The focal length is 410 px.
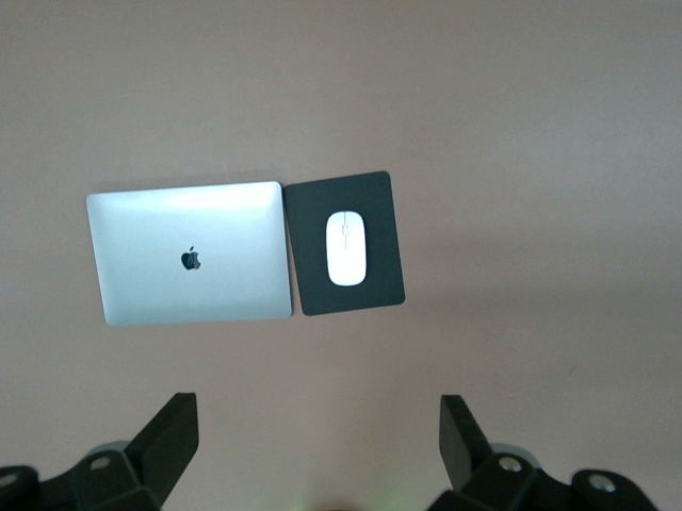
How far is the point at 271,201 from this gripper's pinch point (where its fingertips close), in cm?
49.4

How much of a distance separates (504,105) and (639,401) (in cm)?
52.5

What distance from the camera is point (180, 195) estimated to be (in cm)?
62.9

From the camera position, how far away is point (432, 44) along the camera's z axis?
23.38 inches

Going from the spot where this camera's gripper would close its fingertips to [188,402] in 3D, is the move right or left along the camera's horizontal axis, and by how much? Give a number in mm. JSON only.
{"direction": "left", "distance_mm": 44}

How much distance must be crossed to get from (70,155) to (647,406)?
1.002 meters

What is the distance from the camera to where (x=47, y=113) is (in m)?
0.624

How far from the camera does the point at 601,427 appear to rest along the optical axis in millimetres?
678

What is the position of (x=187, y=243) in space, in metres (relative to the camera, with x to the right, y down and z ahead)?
(-0.244, -0.026, 0.640)

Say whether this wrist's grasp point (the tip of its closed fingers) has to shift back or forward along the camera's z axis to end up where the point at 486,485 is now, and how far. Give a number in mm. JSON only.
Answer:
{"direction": "back", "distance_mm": 68}

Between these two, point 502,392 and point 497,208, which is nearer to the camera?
point 497,208

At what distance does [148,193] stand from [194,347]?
0.256 metres

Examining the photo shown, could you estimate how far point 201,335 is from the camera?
67.1 centimetres

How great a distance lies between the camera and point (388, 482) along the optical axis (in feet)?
2.307

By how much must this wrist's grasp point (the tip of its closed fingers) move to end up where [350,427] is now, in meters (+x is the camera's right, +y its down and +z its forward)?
(0.020, 0.218, 0.524)

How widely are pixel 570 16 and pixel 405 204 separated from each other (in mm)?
353

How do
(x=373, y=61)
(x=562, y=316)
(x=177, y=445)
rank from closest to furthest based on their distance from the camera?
1. (x=177, y=445)
2. (x=373, y=61)
3. (x=562, y=316)

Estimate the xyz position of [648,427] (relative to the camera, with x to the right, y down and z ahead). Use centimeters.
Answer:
(50.1, 27.6, 67.5)

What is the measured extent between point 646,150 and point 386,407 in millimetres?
561

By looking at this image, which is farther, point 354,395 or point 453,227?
point 354,395

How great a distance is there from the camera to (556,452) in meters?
0.687

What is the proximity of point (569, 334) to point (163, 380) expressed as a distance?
66.6 centimetres

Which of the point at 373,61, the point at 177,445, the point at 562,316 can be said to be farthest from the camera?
the point at 562,316

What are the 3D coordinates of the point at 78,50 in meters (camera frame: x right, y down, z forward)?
(-0.396, -0.312, 0.609)

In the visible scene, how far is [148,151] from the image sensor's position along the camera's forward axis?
24.72 inches

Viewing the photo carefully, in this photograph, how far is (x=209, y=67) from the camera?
607mm
